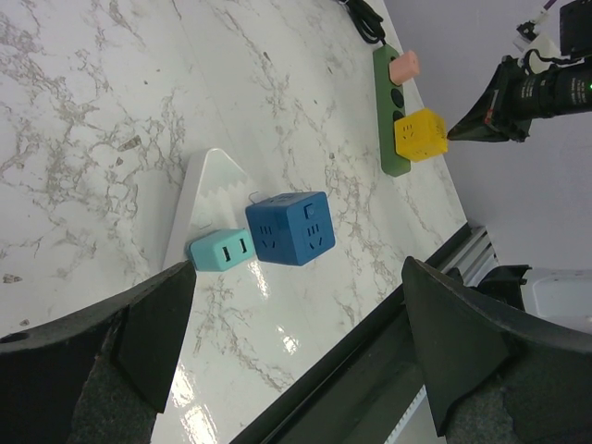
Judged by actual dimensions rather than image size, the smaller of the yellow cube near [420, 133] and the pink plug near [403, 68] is the pink plug.
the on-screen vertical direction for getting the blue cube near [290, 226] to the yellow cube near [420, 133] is up
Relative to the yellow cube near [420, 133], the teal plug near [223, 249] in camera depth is closer.
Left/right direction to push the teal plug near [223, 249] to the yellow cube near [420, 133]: right.
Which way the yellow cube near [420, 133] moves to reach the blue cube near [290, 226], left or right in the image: left.
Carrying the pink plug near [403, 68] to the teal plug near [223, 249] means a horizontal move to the left in the frame.
